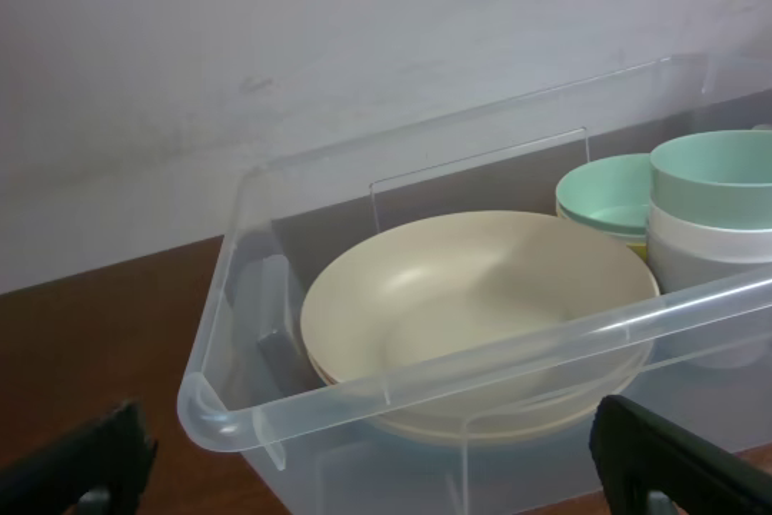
Tell me whether the jaws would still fall short of the green bowl at <605, 188> once pushed 20 inches along their axis. No.
Please say whether the green bowl at <605, 188> lies to the right of the robot's hand. Yes.
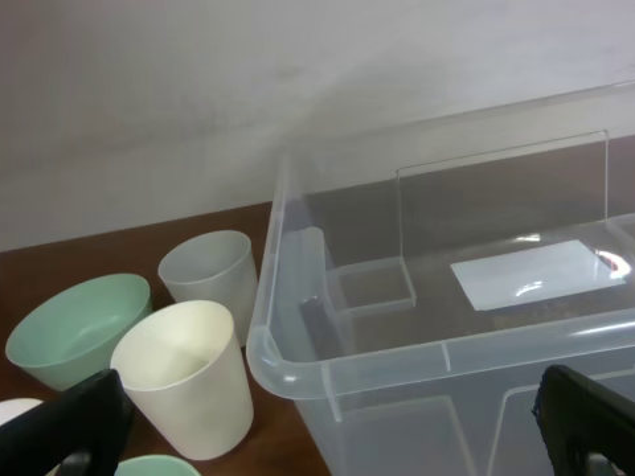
Tell me whether the jaws would still fall short of the green bowl at <64, 339> once pushed 16 inches along their axis. No.
Please say whether the green bowl at <64, 339> lies to the right of the robot's hand. No.
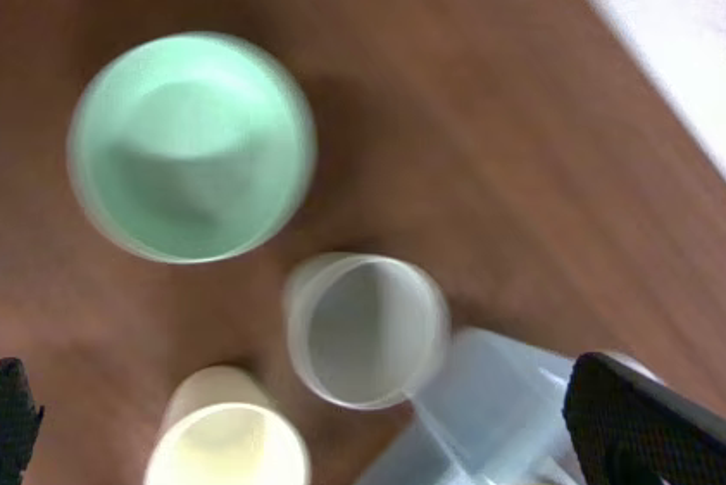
Tell me whether the jaws would still fall short of the green bowl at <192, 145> once pushed 13 inches along their axis. No.
Please say whether the green bowl lies to the right of the robot's hand. No.
